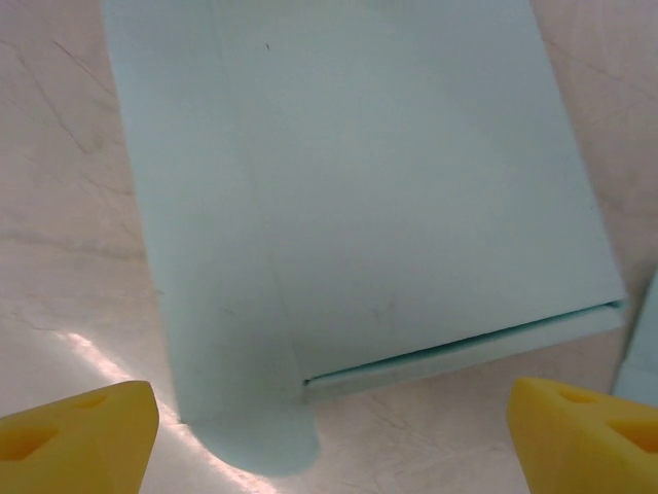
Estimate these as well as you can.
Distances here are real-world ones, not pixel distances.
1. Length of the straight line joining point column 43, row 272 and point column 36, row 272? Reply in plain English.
The actual distance between point column 43, row 272 and point column 36, row 272 is close to 0.003 m.
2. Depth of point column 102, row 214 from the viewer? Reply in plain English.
Point column 102, row 214 sits 0.171 m from the camera.
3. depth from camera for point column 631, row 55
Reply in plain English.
The picture puts point column 631, row 55 at a depth of 0.172 m.
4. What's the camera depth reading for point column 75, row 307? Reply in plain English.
Point column 75, row 307 sits 0.168 m from the camera.
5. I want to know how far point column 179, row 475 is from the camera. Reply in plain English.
The camera sees point column 179, row 475 at a depth of 0.159 m.
